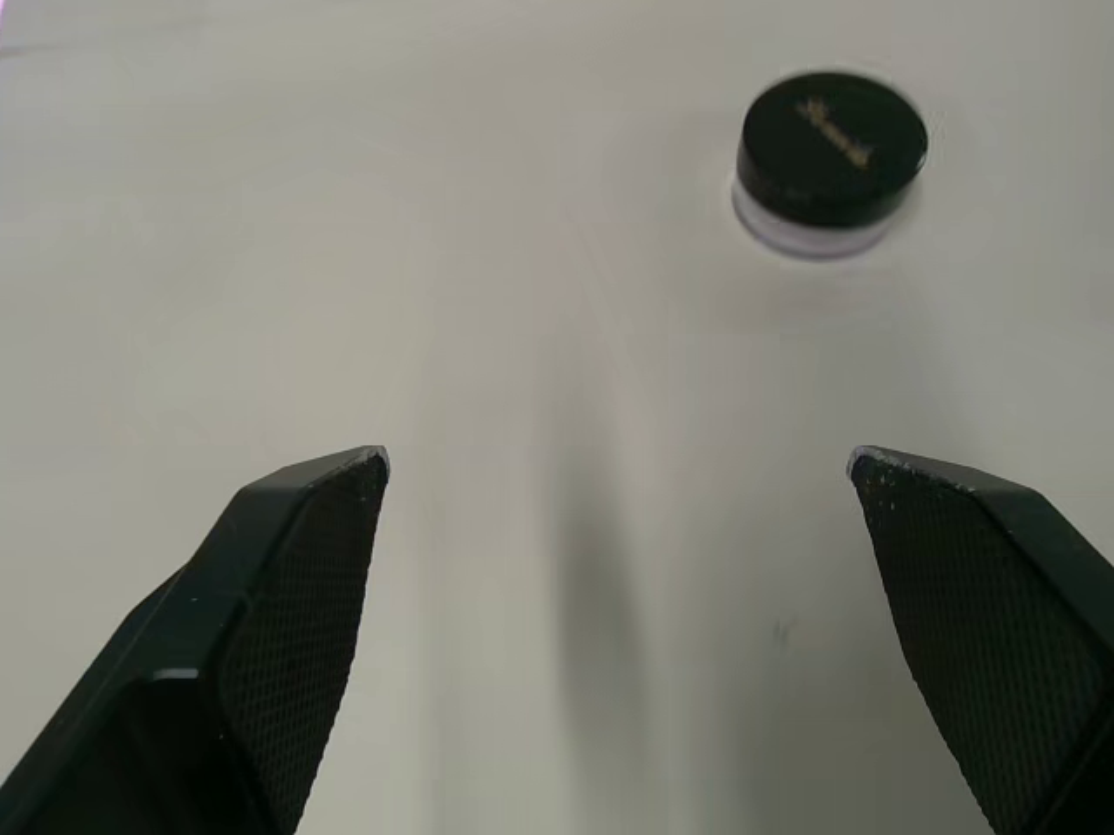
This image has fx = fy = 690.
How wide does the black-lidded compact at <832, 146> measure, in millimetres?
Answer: About 46 mm across.
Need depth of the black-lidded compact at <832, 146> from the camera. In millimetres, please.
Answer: Estimated at 187 mm.
